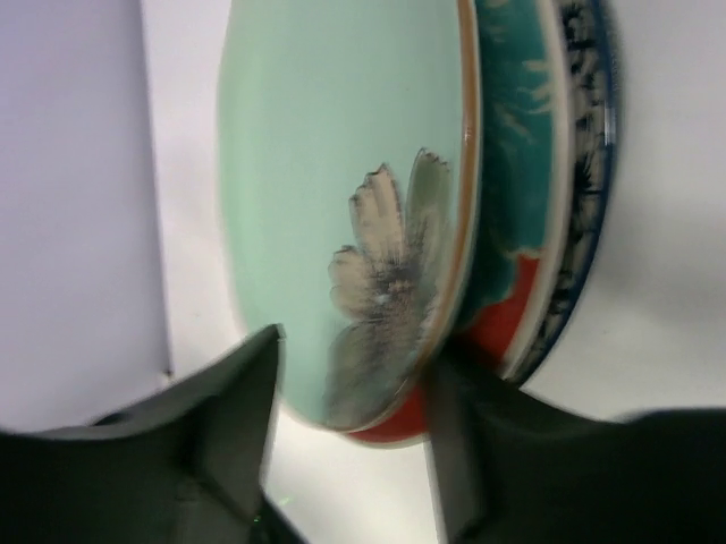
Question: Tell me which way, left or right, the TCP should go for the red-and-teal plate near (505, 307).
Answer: Right.

